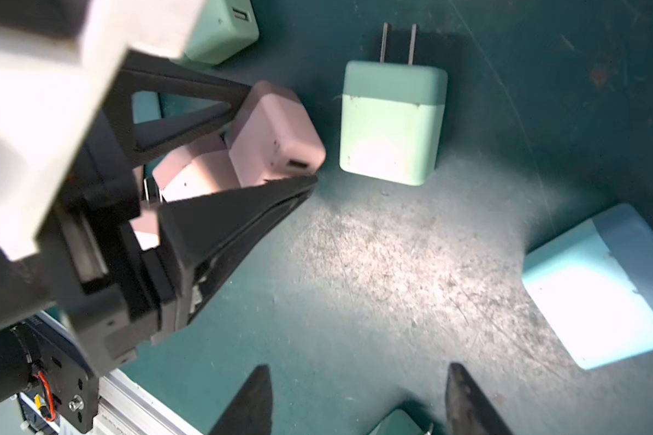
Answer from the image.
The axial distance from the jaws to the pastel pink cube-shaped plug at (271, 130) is 0.104 metres.
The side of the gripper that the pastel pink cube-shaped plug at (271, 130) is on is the left.
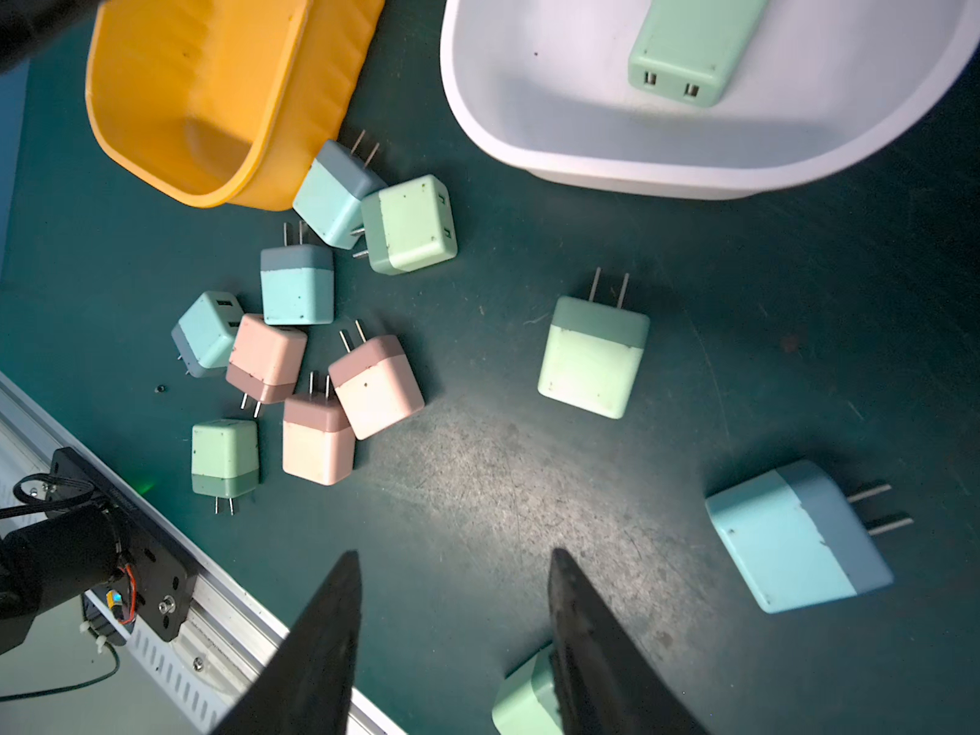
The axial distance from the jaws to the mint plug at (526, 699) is 0.049 metres.
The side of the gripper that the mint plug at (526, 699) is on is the right.
